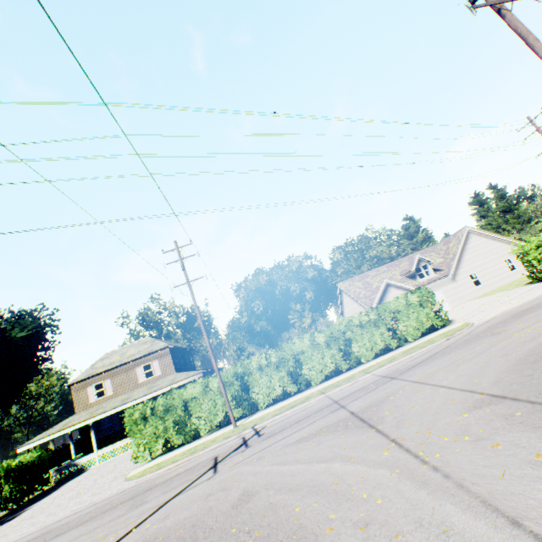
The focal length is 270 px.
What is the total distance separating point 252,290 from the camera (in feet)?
221

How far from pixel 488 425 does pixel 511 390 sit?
1686 mm

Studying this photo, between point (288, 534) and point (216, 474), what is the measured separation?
5459 mm

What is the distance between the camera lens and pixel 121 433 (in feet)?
88.0

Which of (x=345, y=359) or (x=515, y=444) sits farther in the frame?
(x=345, y=359)

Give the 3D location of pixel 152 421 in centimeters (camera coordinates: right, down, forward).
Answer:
(-712, 906, 1633)

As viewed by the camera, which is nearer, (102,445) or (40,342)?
(102,445)

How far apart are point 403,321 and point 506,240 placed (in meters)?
24.1

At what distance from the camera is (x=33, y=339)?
128 ft

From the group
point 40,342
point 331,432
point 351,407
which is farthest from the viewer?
point 40,342

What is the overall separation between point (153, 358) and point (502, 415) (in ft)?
98.1

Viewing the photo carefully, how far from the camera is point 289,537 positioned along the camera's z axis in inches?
184

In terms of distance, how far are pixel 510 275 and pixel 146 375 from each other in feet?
141

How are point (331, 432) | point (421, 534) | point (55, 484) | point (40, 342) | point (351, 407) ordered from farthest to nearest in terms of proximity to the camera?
1. point (40, 342)
2. point (55, 484)
3. point (351, 407)
4. point (331, 432)
5. point (421, 534)

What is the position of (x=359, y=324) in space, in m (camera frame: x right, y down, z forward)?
(6.08, 3.70, 18.62)

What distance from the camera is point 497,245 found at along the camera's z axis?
32.2 meters

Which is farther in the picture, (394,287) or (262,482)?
(394,287)

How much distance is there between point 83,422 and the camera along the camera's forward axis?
79.6 feet

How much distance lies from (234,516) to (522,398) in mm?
6900

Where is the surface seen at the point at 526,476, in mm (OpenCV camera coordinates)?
(3666, 2948, 3891)

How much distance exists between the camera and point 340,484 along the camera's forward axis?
18.3 feet

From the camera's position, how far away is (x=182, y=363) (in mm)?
32844

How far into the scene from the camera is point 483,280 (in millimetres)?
30734
